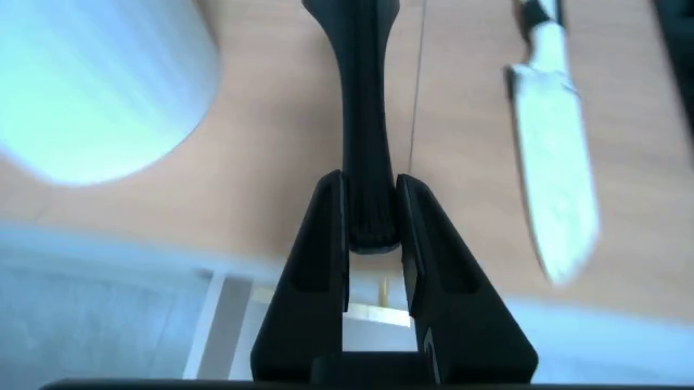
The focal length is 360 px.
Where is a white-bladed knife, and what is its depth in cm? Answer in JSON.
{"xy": [553, 185], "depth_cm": 24.1}
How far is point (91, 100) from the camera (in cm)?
21.6
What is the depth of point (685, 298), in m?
0.22
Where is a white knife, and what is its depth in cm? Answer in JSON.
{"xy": [553, 163], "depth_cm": 24.8}
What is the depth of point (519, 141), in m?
0.26
